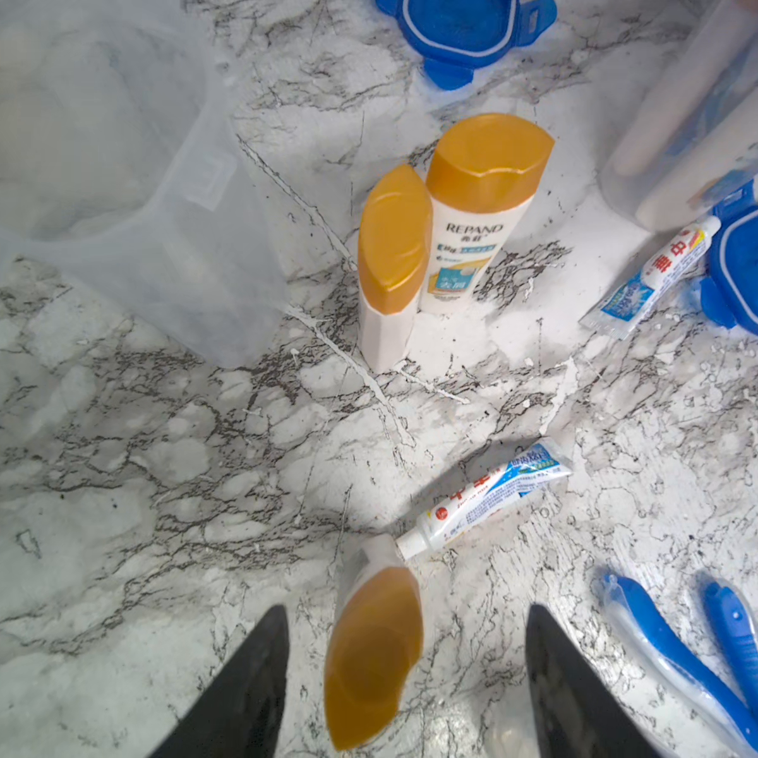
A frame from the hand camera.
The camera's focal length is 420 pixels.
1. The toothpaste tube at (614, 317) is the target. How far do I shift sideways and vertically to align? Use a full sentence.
For the TCP to aim directly at the toothpaste tube at (614, 317), the required in-plane correction is 12.6 centimeters to the right and 1.0 centimeters up.
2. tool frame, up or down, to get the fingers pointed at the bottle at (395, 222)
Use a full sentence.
In the gripper's frame, pointing straight at the bottle at (395, 222) requires the gripper to move up.
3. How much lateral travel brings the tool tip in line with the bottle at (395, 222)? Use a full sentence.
Laterally, the bottle at (395, 222) lies away from the gripper tips by 0.1 centimeters to the left.
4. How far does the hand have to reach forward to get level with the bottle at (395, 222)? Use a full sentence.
Counting only the direction the gripper points, the bottle at (395, 222) is ahead of the jaw tips by 7.5 centimeters.
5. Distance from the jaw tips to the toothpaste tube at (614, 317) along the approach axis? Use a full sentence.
Depth-wise, along the approach, the toothpaste tube at (614, 317) lies in front of the fingers by 17.5 centimeters.
